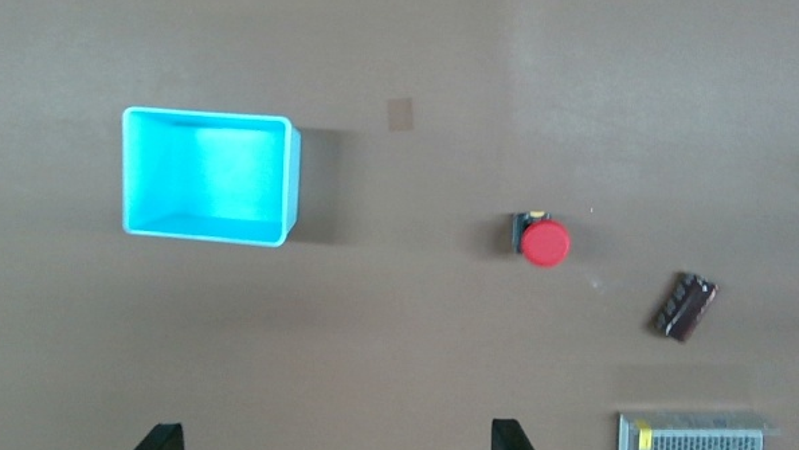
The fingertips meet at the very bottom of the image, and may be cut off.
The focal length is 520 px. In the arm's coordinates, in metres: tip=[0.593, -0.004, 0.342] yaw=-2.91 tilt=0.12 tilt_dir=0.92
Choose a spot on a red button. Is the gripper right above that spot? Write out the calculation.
Red button: pixel (547, 243)
Spot straight below the gripper: (396, 241)
Offset right in the image ≈ 0.125 m
Offset up in the image ≈ 0.012 m
Image right, in the arm's axes = (cos(yaw), sin(yaw)) = (cos(-2.91), sin(-2.91)) = (-0.973, -0.230)
Image up, in the arm's axes = (-sin(yaw), cos(yaw)) = (0.230, -0.973)
Move = offset right * image right + offset up * image up = 0.125 * (-0.973, -0.230) + 0.012 * (0.230, -0.973) = (-0.119, -0.040) m
New position = tip + move = (0.593, -0.004) + (-0.119, -0.040) = (0.474, -0.044) m
Length of the move = sqrt((-0.119)^2 + (-0.040)^2) = 0.126 m
Lined up (within 0.02 m)? 0.126 >= 0.02, so no
